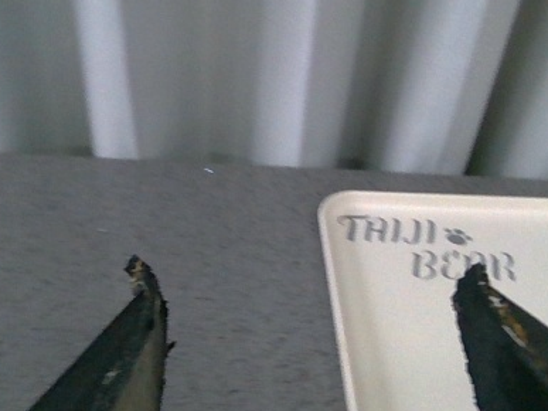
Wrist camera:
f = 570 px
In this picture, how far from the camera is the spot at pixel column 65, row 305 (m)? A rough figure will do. It's 0.37 m away.
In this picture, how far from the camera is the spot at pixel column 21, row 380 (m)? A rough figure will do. It's 0.32 m away.
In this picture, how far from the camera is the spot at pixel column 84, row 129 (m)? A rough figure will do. It's 0.50 m away.
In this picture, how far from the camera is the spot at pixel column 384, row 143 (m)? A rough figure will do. It's 0.51 m away.
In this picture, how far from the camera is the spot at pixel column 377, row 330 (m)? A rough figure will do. It's 0.38 m away.
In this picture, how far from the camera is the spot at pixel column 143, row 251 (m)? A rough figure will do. It's 0.41 m away.
